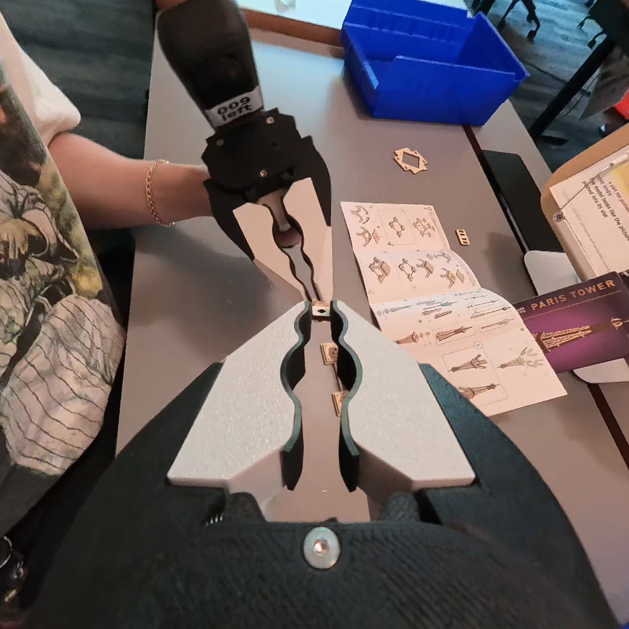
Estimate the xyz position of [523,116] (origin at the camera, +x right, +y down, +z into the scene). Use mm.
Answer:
(1501, -1404, 2280)

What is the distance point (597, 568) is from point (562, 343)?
9.53 inches

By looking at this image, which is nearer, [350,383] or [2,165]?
[350,383]

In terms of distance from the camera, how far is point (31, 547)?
10.82 inches

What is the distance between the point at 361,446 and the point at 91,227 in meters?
0.44

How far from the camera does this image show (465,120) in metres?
0.64

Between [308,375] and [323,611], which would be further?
[308,375]

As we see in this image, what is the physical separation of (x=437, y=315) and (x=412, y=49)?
63.6 cm

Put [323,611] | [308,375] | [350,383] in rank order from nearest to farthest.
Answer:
[323,611]
[350,383]
[308,375]

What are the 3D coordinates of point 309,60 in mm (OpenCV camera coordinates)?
(-8, -492, 637)

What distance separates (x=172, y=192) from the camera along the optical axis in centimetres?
33.4

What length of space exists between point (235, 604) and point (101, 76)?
2.20 metres

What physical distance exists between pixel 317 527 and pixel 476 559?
0.083ft

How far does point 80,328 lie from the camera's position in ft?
0.95

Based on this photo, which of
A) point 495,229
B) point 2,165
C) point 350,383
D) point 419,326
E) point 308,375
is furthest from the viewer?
point 495,229

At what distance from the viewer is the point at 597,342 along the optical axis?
12.87 inches

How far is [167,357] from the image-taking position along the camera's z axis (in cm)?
32.3

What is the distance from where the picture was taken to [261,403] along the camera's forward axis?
0.08m

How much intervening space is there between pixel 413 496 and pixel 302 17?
0.86 metres

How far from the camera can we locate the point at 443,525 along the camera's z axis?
0.175 feet

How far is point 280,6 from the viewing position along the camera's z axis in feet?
2.15

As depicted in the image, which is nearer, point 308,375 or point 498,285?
point 308,375

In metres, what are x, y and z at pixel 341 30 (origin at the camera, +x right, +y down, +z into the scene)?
(0.052, -0.538, 0.625)
